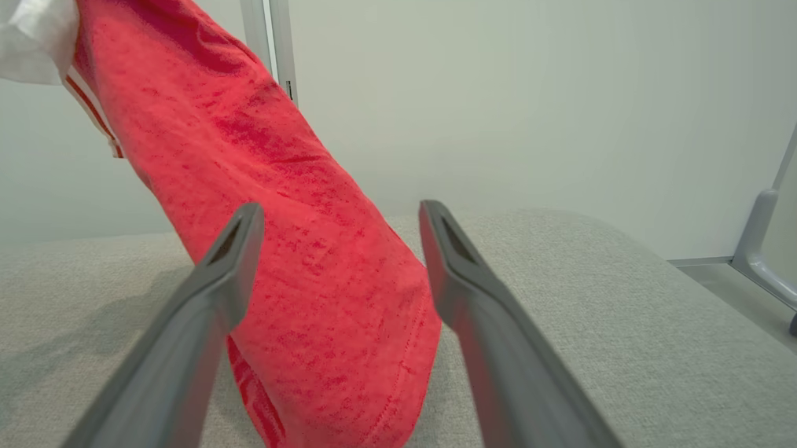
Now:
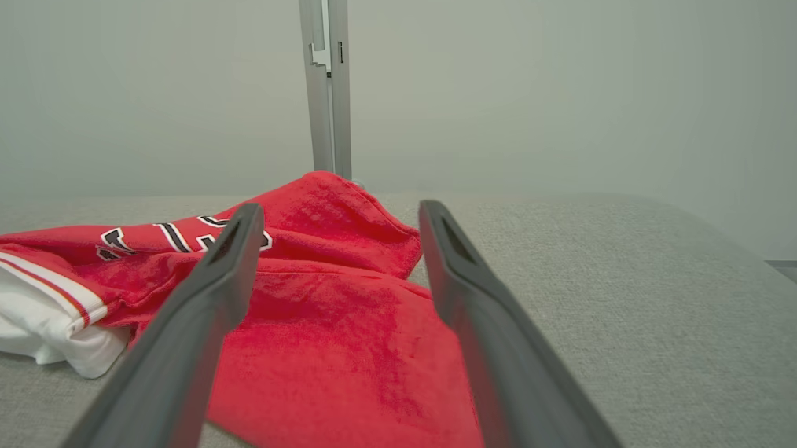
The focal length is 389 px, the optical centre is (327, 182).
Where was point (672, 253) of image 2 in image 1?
[581, 258]
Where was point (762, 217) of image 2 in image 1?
[681, 218]
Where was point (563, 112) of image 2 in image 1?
[495, 135]
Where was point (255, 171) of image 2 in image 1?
hidden
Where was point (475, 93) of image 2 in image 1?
[416, 121]
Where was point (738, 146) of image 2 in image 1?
[652, 156]
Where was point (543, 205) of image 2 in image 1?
[473, 222]
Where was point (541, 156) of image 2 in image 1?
[481, 175]
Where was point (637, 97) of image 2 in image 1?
[558, 118]
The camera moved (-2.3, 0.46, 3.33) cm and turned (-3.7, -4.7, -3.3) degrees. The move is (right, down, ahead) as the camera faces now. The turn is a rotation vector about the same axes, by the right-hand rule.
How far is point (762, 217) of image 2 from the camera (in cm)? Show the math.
In image 1: (681, 218)
Lens distortion: too large to triangulate
Estimated depth ~ 68.5 cm
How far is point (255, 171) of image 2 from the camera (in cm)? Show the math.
In image 1: hidden, so can't triangulate
Estimated depth ~ 76.3 cm
